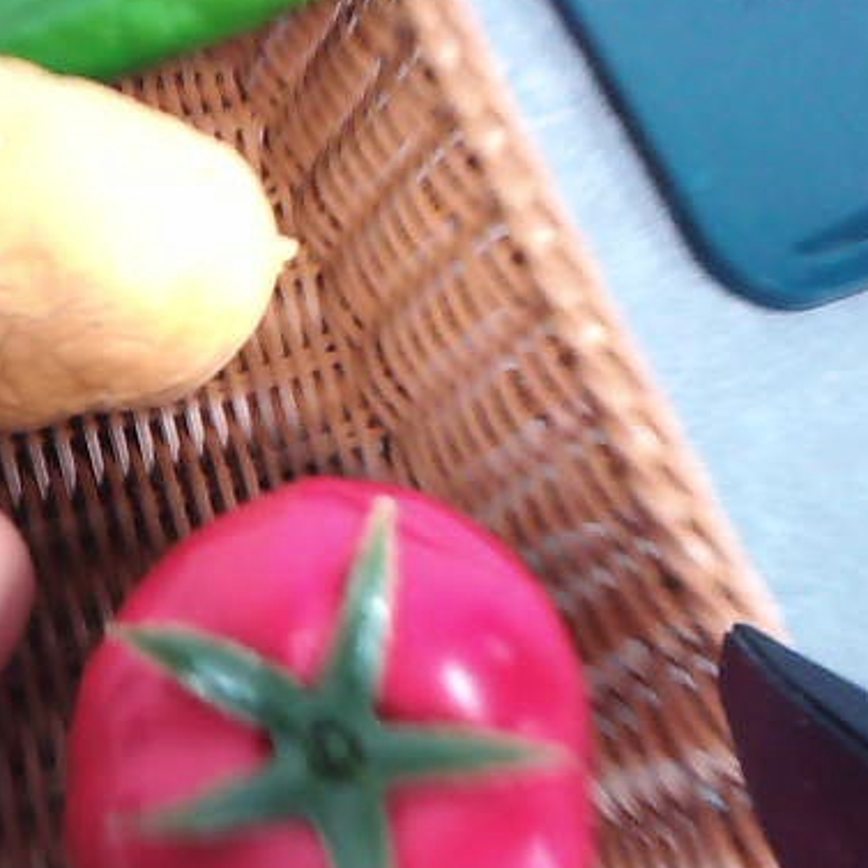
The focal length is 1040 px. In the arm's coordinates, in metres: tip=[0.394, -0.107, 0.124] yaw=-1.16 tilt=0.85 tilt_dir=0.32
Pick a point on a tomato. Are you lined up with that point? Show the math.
Tomato: at (339, 740)
Where the gripper would land if lowered vertically: (339, 687)
Offset right in the image ≈ -0.001 m
Offset up in the image ≈ -0.006 m
Image right, in the arm's axes = (cos(yaw), sin(yaw)) = (cos(-1.16), sin(-1.16)) = (0.399, -0.917)
Image up, in the arm's axes = (-sin(yaw), cos(yaw)) = (0.917, 0.399)
Move = offset right · image right + offset up · image up = -0.001 · (0.399, -0.917) + (-0.006) · (0.917, 0.399) = (-0.006, -0.001) m
New position = tip + move = (0.394, -0.107) + (-0.006, -0.001) = (0.388, -0.108) m
Length of the move = √((-0.006)² + (-0.001)²) = 0.006 m
Lined up (within 0.02 m)? 0.006 < 0.02, so yes
